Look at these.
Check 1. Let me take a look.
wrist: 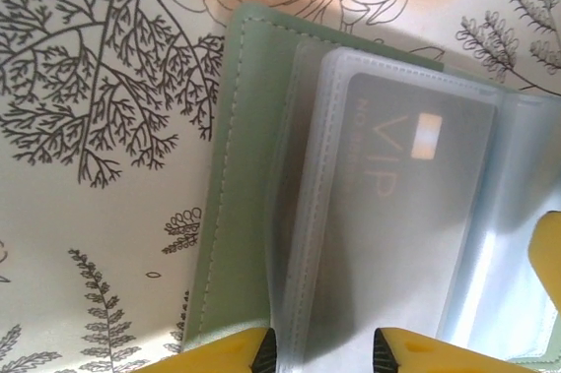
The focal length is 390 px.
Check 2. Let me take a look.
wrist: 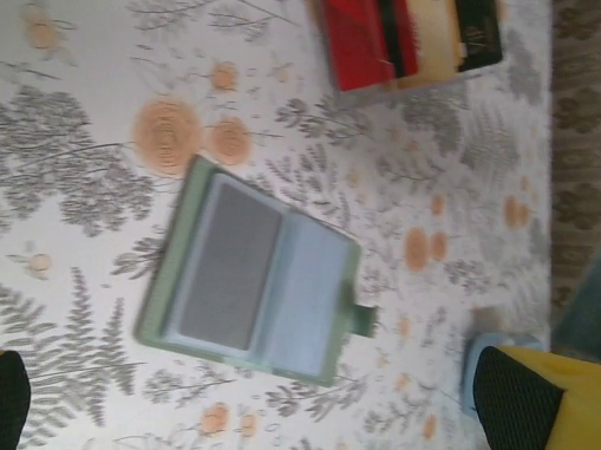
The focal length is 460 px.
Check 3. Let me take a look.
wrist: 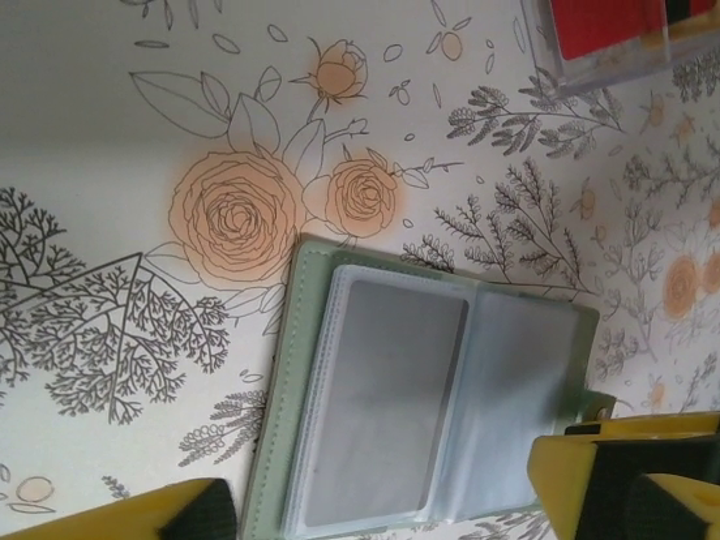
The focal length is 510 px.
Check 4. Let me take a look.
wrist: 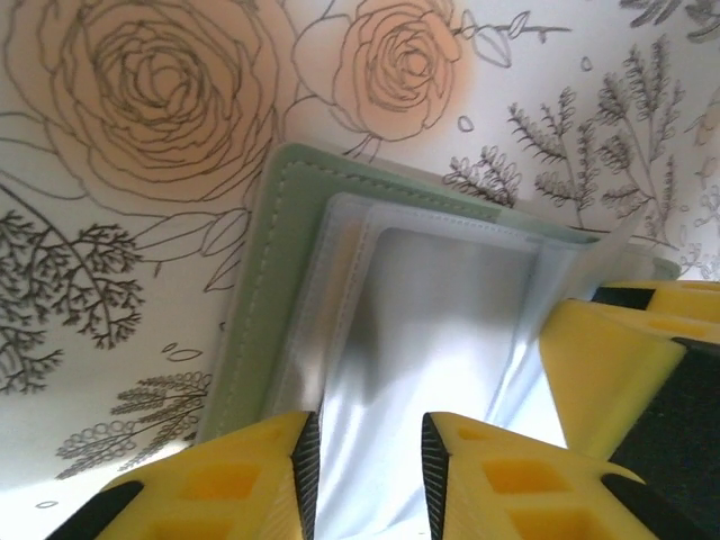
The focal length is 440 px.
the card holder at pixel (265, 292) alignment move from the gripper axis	left 21 millimetres, then up 31 millimetres
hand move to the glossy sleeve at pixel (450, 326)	right 19 millimetres, then up 14 millimetres, then forward 20 millimetres
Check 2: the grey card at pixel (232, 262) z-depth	262 millimetres
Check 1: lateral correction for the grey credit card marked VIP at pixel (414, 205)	right
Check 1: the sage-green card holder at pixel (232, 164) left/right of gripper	left
